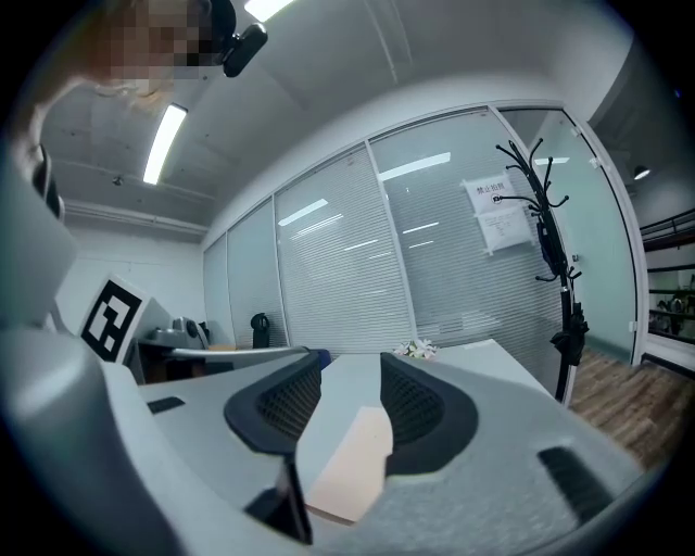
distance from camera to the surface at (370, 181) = 112.1 centimetres
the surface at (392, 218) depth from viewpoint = 103.2 centimetres
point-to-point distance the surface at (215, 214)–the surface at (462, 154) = 355.3 centimetres
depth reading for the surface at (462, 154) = 82.7 centimetres
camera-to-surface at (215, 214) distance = 238.4 centimetres
